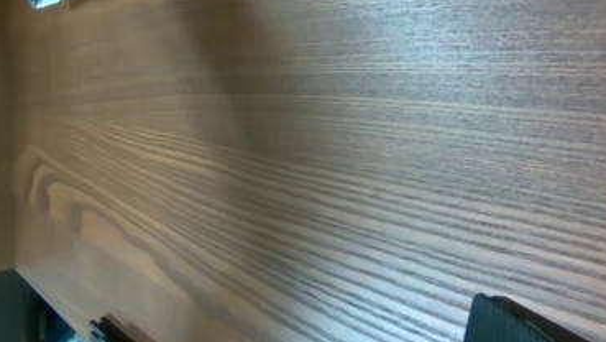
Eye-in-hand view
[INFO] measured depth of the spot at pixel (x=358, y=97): 31 centimetres
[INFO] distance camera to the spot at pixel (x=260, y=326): 41 centimetres
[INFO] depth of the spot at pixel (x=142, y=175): 52 centimetres
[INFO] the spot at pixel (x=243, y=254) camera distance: 41 centimetres
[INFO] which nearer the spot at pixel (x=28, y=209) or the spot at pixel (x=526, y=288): The spot at pixel (x=526, y=288)
